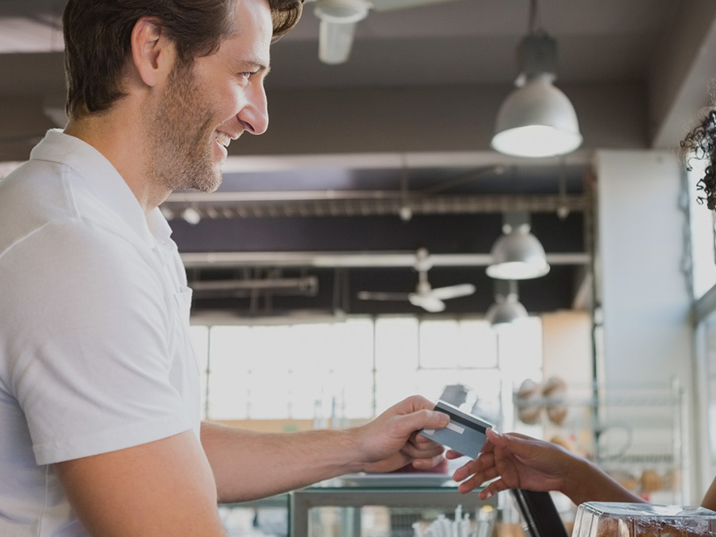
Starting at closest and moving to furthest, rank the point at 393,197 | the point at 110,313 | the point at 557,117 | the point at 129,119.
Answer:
the point at 110,313, the point at 129,119, the point at 557,117, the point at 393,197

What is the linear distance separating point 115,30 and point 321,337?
44.2ft

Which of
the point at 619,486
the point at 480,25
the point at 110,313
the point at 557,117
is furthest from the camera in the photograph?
the point at 480,25

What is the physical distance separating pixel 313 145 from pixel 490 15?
173cm

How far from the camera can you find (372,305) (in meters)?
13.9

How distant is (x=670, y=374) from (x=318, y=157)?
2880mm

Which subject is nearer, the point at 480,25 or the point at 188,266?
the point at 480,25

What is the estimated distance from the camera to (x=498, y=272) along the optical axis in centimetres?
728

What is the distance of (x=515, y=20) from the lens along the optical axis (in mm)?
6182

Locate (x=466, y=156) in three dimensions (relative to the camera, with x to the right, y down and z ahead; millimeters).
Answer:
(783, -808, 7243)

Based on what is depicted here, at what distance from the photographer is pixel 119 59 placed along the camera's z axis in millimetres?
1192

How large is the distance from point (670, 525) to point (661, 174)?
20.1 feet

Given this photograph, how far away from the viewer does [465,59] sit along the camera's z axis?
22.1ft

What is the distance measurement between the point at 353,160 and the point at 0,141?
2.41 meters

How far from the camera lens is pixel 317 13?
11.8ft

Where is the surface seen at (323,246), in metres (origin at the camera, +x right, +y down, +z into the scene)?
(-0.37, -0.24, 11.03)

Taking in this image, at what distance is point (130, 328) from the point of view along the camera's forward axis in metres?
0.91

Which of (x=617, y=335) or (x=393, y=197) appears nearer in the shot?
(x=617, y=335)

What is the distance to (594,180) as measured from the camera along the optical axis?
7.27m

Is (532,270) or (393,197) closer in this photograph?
(532,270)

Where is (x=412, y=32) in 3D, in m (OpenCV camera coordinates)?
(0.34, -1.48, 6.35)

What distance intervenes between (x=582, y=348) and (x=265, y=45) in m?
13.0

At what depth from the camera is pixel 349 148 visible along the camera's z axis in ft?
23.7
